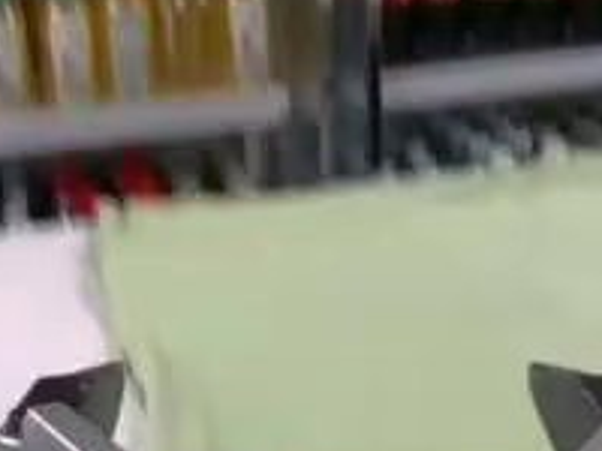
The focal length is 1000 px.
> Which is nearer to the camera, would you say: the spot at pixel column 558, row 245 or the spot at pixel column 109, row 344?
The spot at pixel column 109, row 344
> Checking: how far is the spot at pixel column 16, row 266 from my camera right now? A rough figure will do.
48 cm
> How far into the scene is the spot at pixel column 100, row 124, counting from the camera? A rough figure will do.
83 cm
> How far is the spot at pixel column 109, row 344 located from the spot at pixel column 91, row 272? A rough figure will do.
6 cm
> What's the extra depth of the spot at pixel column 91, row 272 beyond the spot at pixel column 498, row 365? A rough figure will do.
6 cm
